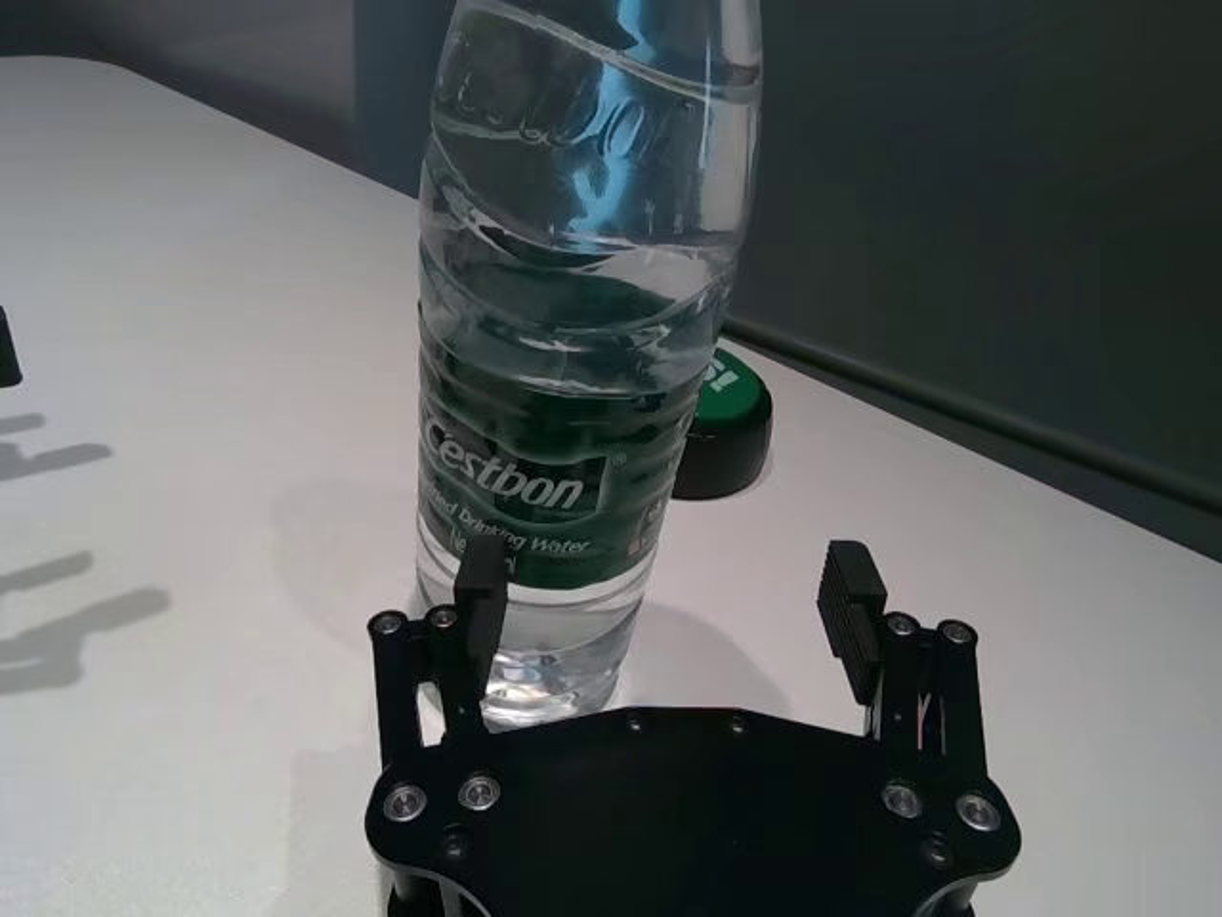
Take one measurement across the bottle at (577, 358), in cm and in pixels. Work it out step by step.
Real size ~ 5.5 cm
Edges: (421, 348), (708, 368)
Apparent size = sqrt((708 - 421)**2 + (368 - 348)**2) = 288 px
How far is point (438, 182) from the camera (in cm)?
12.5
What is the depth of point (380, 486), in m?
0.276
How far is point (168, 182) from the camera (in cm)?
44.3
